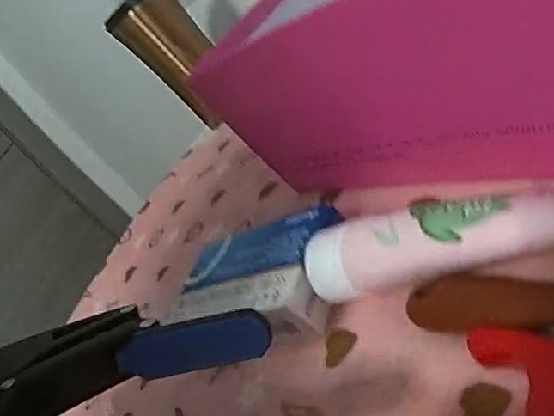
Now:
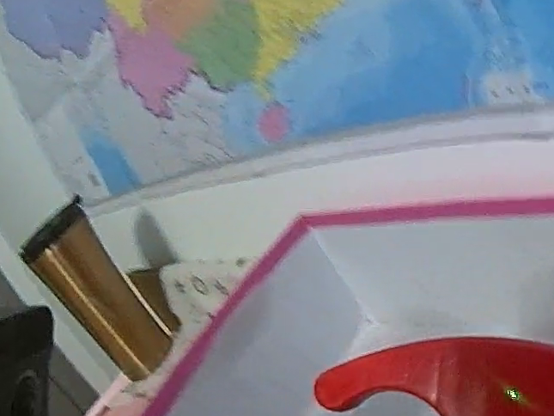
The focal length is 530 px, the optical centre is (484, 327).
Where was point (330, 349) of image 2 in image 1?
hidden
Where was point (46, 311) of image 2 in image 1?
moved
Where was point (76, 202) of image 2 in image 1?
out of view
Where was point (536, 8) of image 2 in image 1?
out of view
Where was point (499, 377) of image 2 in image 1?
moved
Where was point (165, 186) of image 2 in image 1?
out of view
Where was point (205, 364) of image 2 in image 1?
out of view
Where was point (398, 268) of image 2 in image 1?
out of view
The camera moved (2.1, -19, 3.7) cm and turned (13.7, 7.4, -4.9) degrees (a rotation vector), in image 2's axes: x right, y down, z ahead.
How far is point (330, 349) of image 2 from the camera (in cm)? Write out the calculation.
In image 1: hidden, so can't triangulate
Estimated depth ≈ 37.2 cm
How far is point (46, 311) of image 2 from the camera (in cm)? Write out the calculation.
In image 1: it moved, so can't triangulate
Estimated depth ≈ 9.9 cm
